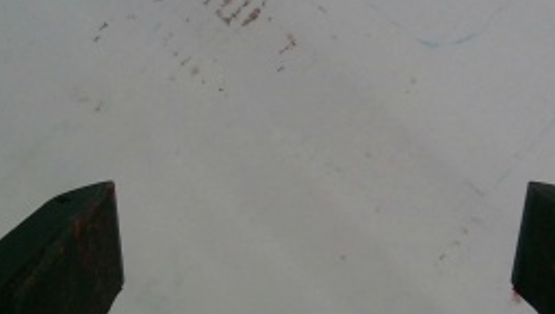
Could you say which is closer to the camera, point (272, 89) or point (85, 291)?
point (85, 291)

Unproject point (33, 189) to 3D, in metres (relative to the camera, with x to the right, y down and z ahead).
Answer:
(-0.175, 0.024, 0.334)

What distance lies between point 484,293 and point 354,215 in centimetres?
9.5

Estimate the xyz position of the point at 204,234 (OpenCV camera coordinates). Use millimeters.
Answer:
(-49, 53, 317)

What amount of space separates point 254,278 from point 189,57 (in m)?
0.17

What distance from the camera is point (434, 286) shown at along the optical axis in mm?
298

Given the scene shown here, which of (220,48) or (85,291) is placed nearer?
(85,291)

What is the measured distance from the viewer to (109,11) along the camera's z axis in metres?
0.37

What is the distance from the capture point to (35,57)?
0.37 meters

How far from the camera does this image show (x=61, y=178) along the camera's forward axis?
335 mm

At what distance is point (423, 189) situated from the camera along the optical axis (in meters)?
0.32

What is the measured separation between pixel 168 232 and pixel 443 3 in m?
0.26

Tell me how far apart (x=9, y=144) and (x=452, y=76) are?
1.072ft

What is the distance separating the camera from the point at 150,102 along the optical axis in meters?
0.35

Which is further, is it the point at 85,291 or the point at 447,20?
the point at 447,20

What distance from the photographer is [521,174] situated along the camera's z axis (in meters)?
0.32

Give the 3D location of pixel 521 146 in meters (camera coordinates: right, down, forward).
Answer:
(0.166, -0.007, 0.323)

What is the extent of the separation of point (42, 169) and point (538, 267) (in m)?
0.33

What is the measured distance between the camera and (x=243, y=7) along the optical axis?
36.9 cm

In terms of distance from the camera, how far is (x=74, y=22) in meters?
0.37

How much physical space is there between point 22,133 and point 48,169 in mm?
37
